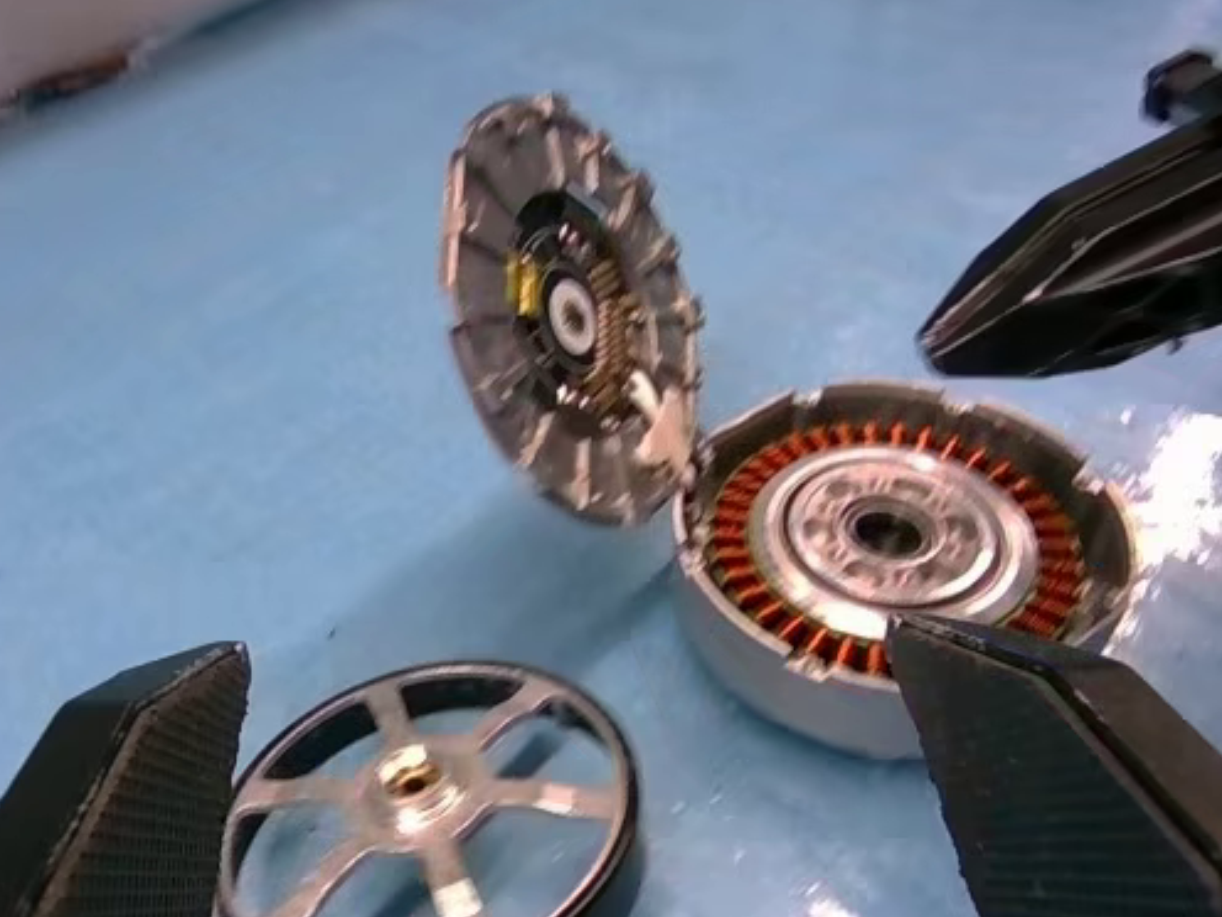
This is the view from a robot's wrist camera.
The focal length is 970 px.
### What's the overall length of the circuit-faced lid?
9.1 cm.

